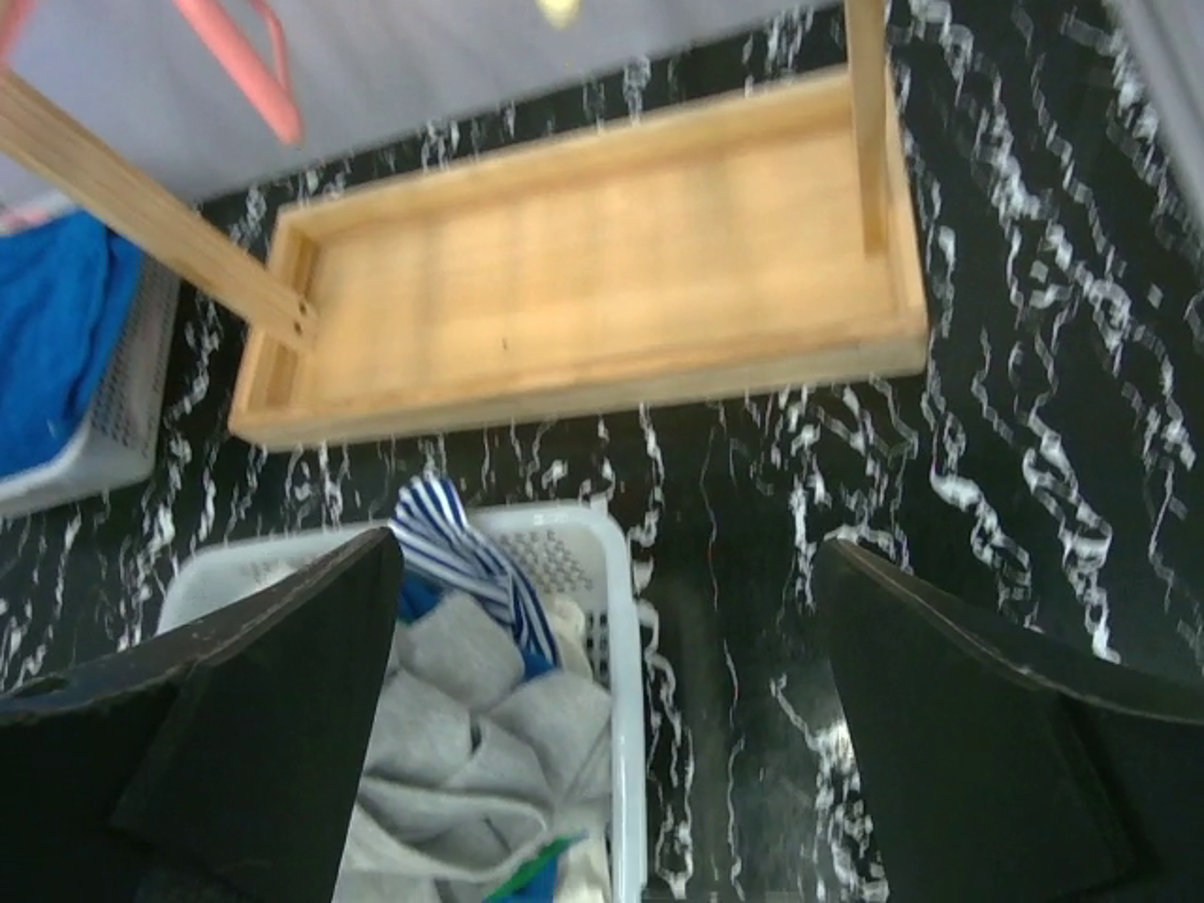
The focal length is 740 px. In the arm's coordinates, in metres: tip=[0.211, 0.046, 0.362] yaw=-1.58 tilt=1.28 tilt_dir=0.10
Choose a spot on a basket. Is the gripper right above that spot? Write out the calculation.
Basket: at (570, 546)
Where the gripper would land: (805, 694)
Gap right in the image ≈ -0.126 m
Gap up in the image ≈ 0.088 m
Image right, in the arm's axes = (cos(yaw), sin(yaw)) = (cos(-1.58), sin(-1.58)) = (-0.009, -1.000)
Image up, in the arm's axes = (-sin(yaw), cos(yaw)) = (1.000, -0.009)
Move = gap right × image right + gap up × image up = -0.126 × (-0.009, -1.000) + 0.088 × (1.000, -0.009) = (0.089, 0.125) m
Goal = tip + move = (0.211, 0.046) + (0.089, 0.125) = (0.300, 0.171) m
Length of the move = √(0.089² + 0.125²) = 0.153 m
Lined up (within 0.02 m)? 0.153 ≥ 0.02, so no
